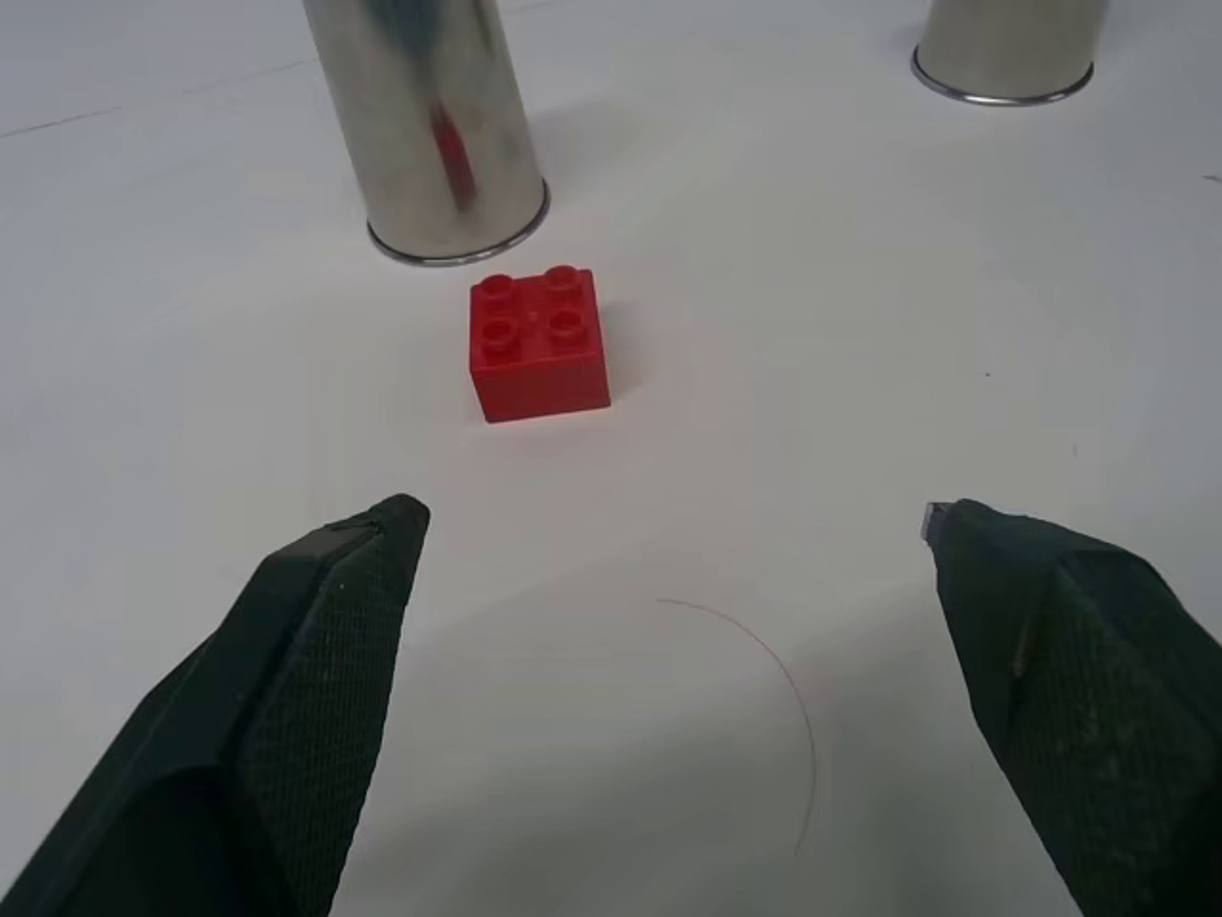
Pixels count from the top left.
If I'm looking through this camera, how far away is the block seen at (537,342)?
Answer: 0.174 m
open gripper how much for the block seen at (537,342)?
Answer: 0.030 m
